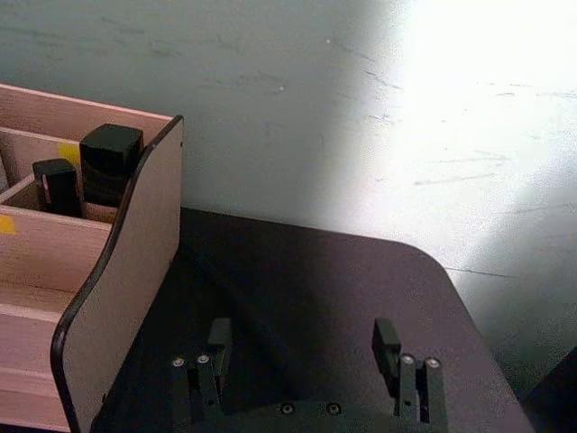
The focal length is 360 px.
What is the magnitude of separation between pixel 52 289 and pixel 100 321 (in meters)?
0.067

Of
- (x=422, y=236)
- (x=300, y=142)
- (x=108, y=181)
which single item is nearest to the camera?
(x=108, y=181)

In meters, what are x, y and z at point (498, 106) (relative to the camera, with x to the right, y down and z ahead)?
(0.222, -0.115, 0.368)

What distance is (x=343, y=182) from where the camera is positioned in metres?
0.418

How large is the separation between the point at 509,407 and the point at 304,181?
0.931ft

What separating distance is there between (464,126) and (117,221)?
0.353 metres

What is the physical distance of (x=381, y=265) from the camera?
0.396 metres

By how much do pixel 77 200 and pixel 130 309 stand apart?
0.082 m

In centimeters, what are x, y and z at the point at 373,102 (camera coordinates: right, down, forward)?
(9.0, -11.8, 36.7)

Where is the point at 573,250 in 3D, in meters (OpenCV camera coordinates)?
(0.383, 0.045, 0.468)

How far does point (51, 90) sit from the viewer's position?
0.364 m

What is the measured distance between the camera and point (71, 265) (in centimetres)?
22.4

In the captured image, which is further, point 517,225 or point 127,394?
point 517,225

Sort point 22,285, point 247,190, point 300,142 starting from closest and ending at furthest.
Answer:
point 22,285
point 300,142
point 247,190

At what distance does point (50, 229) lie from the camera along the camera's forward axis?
209 mm

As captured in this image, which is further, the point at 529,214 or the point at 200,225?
the point at 529,214

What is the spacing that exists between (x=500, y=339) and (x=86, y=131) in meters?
0.648

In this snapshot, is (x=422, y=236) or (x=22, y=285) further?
(x=422, y=236)

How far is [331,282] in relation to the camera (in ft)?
1.175

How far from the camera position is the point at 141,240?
243mm

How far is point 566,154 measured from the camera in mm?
395

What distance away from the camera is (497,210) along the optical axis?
43.6 centimetres
